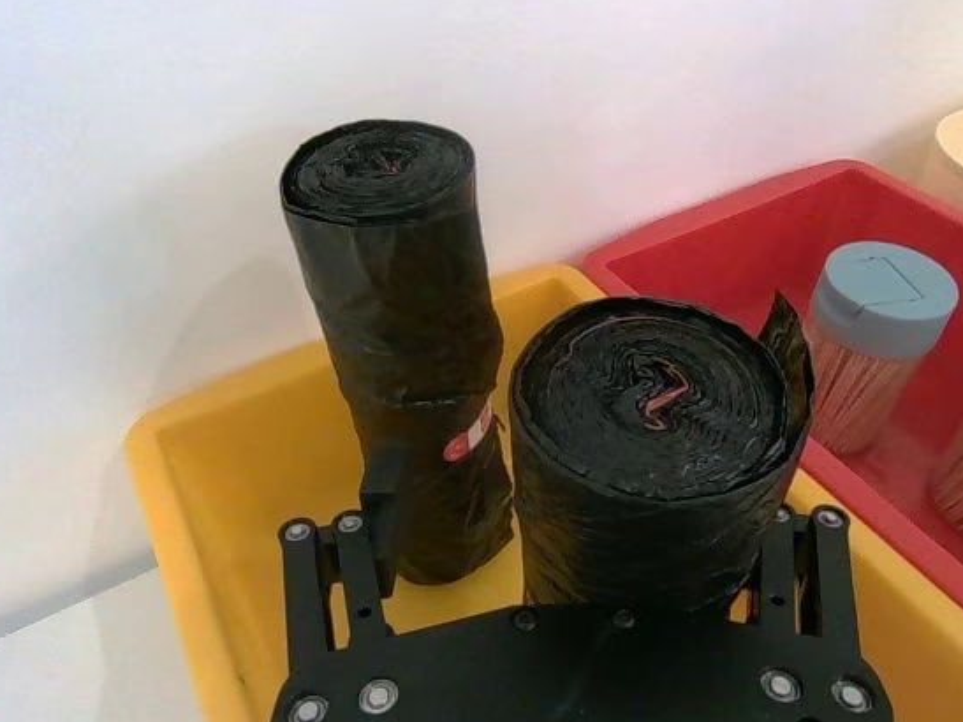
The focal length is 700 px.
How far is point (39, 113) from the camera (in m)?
0.170
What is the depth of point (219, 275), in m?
0.220
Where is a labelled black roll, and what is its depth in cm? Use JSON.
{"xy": [377, 191], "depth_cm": 14.9}
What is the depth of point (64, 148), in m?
0.177
